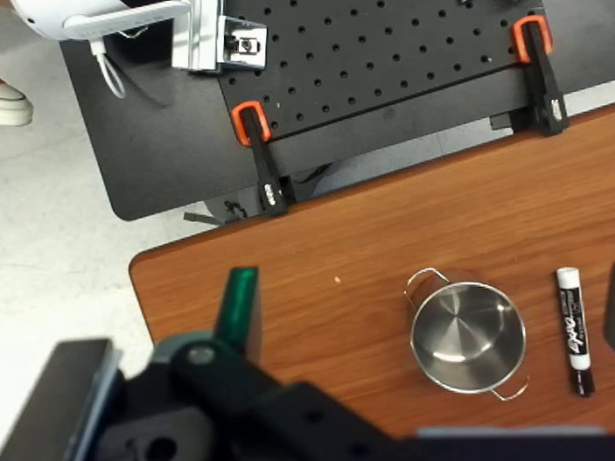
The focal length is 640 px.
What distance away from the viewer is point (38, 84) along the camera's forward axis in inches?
59.39

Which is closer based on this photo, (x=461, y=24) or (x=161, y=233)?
(x=461, y=24)

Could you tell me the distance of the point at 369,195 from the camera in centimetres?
61.4

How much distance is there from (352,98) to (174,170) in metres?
0.20

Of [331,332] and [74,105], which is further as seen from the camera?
[74,105]

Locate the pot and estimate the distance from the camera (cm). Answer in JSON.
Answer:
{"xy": [468, 338], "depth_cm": 61.6}

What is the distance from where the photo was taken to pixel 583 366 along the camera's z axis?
0.60m

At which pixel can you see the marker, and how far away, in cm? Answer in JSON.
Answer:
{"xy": [576, 331], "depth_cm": 60.1}

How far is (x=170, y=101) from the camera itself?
65.2cm

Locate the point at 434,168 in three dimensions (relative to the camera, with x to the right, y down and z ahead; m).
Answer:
(0.121, -0.059, 0.605)

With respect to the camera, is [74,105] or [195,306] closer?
[195,306]

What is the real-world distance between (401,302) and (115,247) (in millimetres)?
1074

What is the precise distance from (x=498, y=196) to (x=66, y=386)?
0.55m

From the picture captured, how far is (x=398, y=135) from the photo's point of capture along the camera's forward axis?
25.12 inches

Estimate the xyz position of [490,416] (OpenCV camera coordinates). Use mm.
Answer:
(179, 182, 627)

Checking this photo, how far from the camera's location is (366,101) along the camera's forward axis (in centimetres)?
63.1

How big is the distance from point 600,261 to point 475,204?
0.425 feet

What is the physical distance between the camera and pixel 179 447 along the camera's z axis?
105mm

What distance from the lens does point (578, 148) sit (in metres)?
0.59
